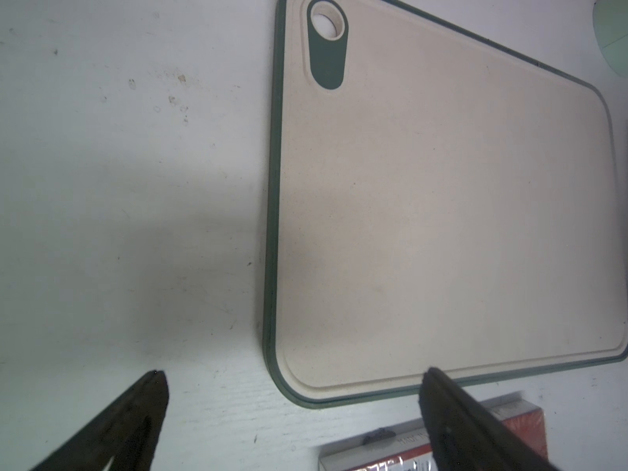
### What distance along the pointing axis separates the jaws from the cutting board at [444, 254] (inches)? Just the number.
5

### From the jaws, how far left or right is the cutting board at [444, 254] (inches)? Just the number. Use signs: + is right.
+5

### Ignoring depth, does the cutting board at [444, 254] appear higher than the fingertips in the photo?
yes

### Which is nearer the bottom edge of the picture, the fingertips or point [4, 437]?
point [4, 437]

